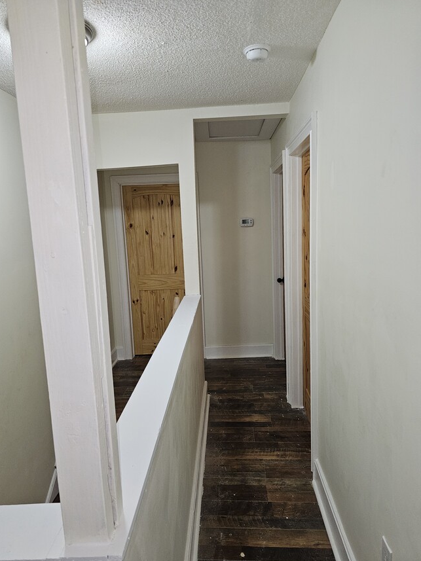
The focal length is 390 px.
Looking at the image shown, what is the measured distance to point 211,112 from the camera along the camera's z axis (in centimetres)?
286

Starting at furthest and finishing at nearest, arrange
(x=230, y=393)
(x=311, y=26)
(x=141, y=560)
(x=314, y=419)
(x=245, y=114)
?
(x=230, y=393) → (x=245, y=114) → (x=314, y=419) → (x=311, y=26) → (x=141, y=560)

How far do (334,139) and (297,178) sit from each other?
119 centimetres

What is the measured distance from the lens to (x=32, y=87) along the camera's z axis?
2.07 feet

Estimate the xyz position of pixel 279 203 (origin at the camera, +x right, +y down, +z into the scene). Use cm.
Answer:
(72, -80, 400)

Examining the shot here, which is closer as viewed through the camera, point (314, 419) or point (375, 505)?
point (375, 505)

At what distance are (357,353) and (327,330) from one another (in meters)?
0.47

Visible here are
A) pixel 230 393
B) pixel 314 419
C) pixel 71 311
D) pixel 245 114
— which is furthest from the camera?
pixel 230 393

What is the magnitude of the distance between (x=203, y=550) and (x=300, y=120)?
8.05 ft

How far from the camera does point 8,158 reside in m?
2.29

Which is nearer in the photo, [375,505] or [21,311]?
[375,505]

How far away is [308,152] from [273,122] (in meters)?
0.78

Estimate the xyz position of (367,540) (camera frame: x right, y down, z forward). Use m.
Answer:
(0.58, 0.97, 1.44)

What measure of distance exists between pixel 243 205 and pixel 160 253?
1099 mm

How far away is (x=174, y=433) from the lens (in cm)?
153

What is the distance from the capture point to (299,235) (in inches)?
116

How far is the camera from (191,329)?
2323 millimetres

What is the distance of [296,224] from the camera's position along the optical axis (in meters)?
2.95

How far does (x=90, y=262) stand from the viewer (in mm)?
709

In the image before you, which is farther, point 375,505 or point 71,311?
point 375,505

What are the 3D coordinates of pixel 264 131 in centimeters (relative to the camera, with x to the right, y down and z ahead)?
(51, -140, 365)

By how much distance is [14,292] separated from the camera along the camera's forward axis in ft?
7.48

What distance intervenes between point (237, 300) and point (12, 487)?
2.71 meters
